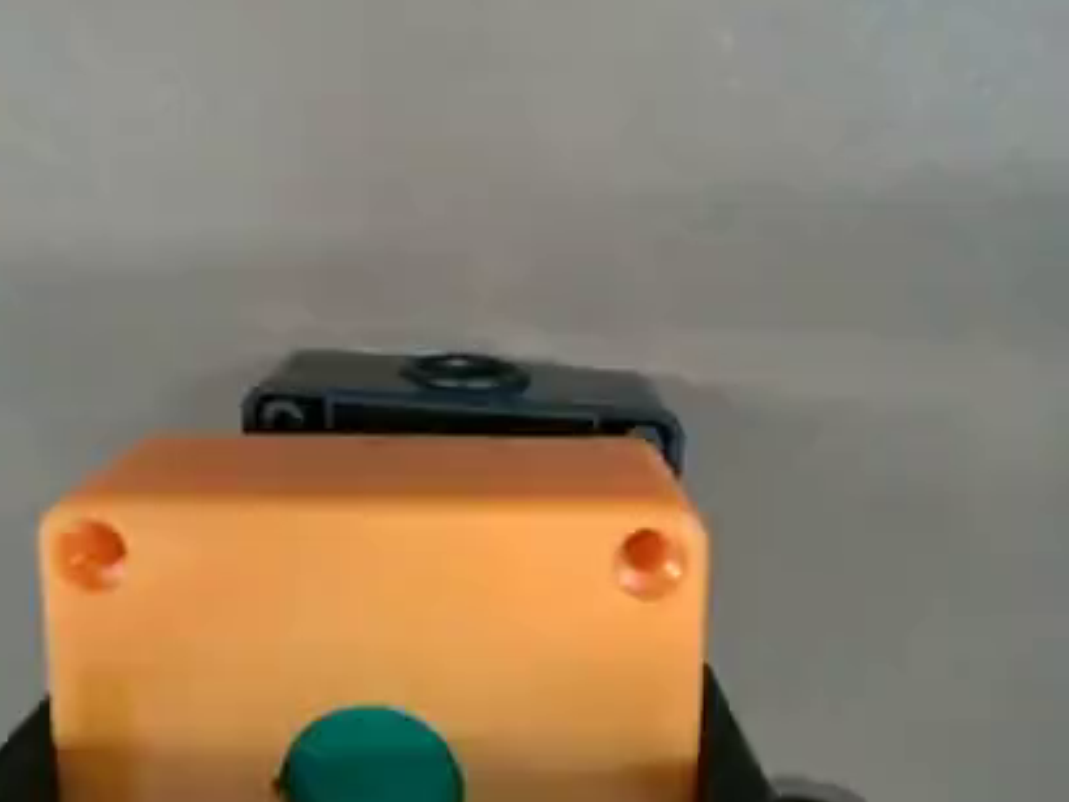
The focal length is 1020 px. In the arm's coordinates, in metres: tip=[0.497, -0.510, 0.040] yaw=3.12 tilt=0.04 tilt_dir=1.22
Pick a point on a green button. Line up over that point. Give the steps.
Green button: at (369, 785)
Going straight down, the gripper lands at: (397, 687)
Gap right in the picture: about 0.000 m
Gap up in the picture: about 0.008 m (as if seen from straight overhead; perspective puts the point's pixel below the landing spot)
Picture right, in the arm's axes = (cos(yaw), sin(yaw)) = (cos(3.12), sin(3.12)) = (-1.000, 0.022)
Picture up, in the arm's axes = (-sin(yaw), cos(yaw)) = (-0.022, -1.000)
Move = gap right * picture right + gap up * picture up = 0.000 * (-1.000, 0.022) + 0.008 * (-0.022, -1.000) = (0.000, -0.008) m
New position = tip + move = (0.497, -0.510) + (0.000, -0.008) = (0.497, -0.518) m
Length of the move = sqrt(0.000^2 + (-0.008)^2) = 0.008 m
Lined up already (within 0.02 m)? 0.008 < 0.02, so yes
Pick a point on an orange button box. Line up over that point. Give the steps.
Orange button box: at (369, 696)
Going straight down, the gripper lands at: (397, 687)
Gap right in the picture: about 0.000 m
Gap up in the picture: about 0.019 m
Picture right, in the arm's axes = (cos(yaw), sin(yaw)) = (cos(3.12), sin(3.12)) = (-1.000, 0.022)
Picture up, in the arm's axes = (-sin(yaw), cos(yaw)) = (-0.022, -1.000)
Move = gap right * picture right + gap up * picture up = 0.000 * (-1.000, 0.022) + 0.019 * (-0.022, -1.000) = (0.000, -0.019) m
New position = tip + move = (0.497, -0.510) + (0.000, -0.019) = (0.497, -0.529) m
Length of the move = sqrt(0.000^2 + (-0.019)^2) = 0.019 m
Lined up already (within 0.02 m)? 0.019 < 0.02, so yes
